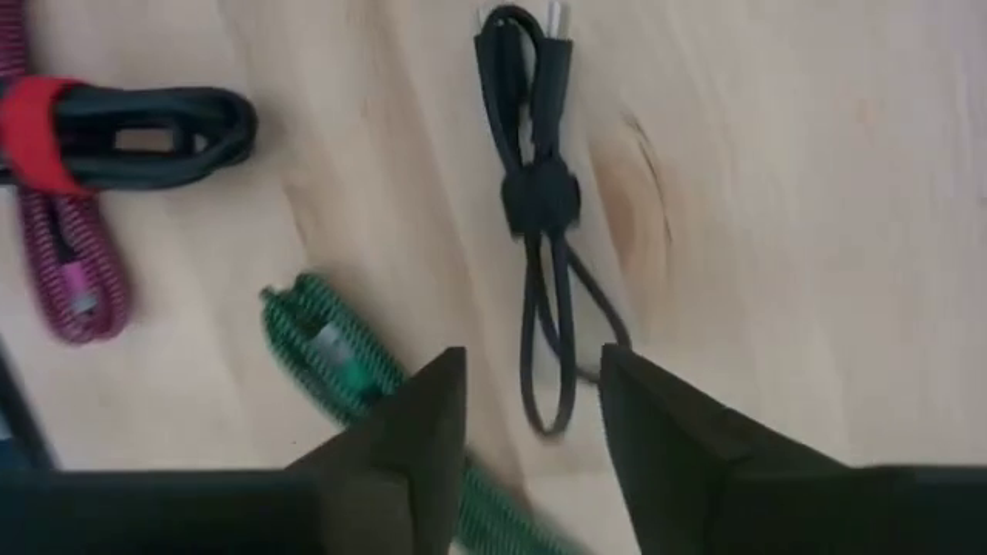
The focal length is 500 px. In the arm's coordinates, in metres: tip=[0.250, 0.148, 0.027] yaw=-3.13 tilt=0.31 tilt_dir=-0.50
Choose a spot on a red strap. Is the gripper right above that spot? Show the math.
Red strap: pixel (28, 139)
Going straight down, the gripper lands at: (558, 323)
Offset right in the image ≈ -0.140 m
Offset up in the image ≈ 0.050 m
Image right, in the arm's axes = (cos(yaw), sin(yaw)) = (cos(-3.13), sin(-3.13)) = (-1.000, -0.012)
Image up, in the arm's axes = (-sin(yaw), cos(yaw)) = (0.012, -1.000)
Move = offset right × image right + offset up × image up = -0.140 × (-1.000, -0.012) + 0.050 × (0.012, -1.000) = (0.141, -0.048) m
New position = tip + move = (0.250, 0.148) + (0.141, -0.048) = (0.391, 0.100) m
Length of the move = √(0.141² + (-0.048)²) = 0.149 m
Lined up (within 0.02 m)? 0.149 ≥ 0.02, so no
